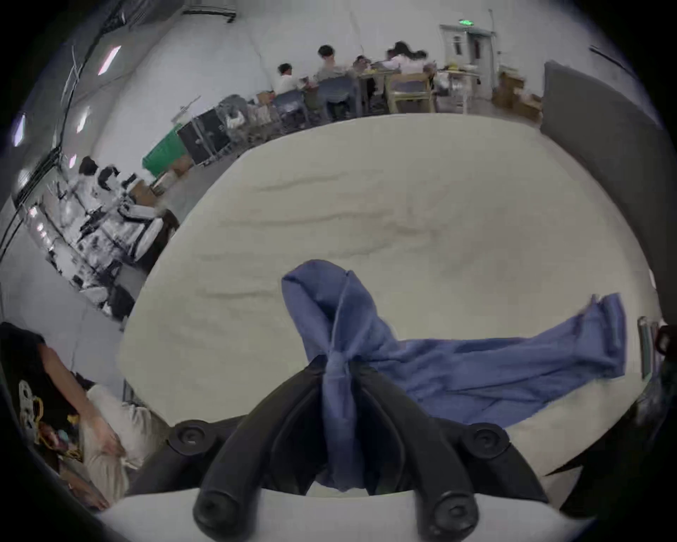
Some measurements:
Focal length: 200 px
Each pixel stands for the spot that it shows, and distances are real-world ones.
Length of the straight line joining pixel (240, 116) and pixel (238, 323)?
347.2 centimeters
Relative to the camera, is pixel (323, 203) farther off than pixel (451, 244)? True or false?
true
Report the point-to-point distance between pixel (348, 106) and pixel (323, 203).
301.7 centimeters
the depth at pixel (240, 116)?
228.6 centimeters
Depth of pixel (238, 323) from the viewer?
35.3 centimeters
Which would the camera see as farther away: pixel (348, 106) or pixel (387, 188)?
pixel (348, 106)
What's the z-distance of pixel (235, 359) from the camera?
31.1 centimeters
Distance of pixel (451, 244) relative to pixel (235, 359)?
44.9 centimeters
